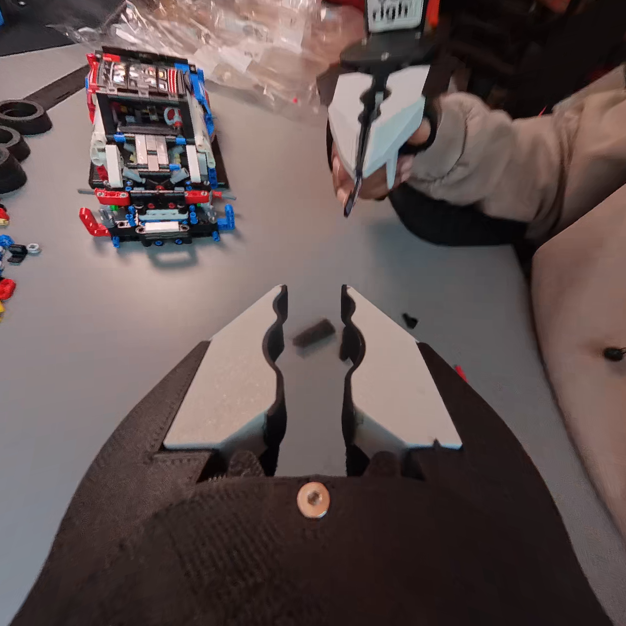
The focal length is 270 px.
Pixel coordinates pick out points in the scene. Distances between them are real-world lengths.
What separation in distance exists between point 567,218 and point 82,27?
0.70 metres

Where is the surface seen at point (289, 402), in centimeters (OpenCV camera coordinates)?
(-1.7, 6.4, 19.5)

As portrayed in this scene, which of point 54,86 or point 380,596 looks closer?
point 380,596

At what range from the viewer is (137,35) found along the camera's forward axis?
0.38m

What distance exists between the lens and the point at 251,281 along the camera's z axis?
9.62 inches

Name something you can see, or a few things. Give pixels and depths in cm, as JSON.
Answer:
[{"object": "grey table", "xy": [97, 358], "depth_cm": 18.6}, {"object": "half-built lego car", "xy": [149, 148], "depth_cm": 23.8}]

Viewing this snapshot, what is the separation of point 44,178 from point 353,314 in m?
0.33

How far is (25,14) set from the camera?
1.142 feet

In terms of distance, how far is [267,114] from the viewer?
407 mm

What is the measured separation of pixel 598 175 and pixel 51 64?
2.192 feet

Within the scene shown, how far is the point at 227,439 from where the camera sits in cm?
6.4

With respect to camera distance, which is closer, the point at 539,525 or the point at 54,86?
the point at 539,525

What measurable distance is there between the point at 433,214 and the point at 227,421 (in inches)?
13.05

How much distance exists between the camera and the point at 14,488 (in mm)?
145

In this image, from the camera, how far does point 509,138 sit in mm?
273

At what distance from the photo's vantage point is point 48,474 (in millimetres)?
151

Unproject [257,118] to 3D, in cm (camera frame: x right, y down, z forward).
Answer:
(-8.1, -28.3, 39.7)

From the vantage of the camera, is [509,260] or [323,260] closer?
[323,260]
